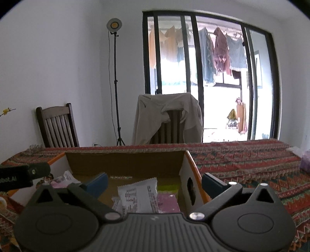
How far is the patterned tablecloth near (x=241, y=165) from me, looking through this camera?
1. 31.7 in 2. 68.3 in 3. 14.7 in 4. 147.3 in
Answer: 3. 14.7 in
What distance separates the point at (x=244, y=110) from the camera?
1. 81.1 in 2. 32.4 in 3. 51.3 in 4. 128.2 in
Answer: 4. 128.2 in
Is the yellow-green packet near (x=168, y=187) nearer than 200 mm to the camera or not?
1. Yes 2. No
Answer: 2. No
